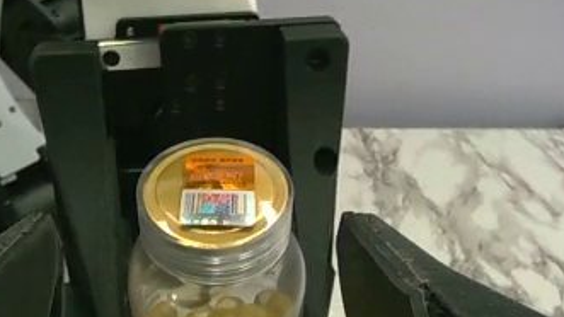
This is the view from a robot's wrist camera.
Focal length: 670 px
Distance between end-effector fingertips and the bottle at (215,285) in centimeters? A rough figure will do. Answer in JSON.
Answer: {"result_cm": 2}
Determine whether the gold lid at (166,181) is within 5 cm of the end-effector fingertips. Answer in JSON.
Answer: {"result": true}
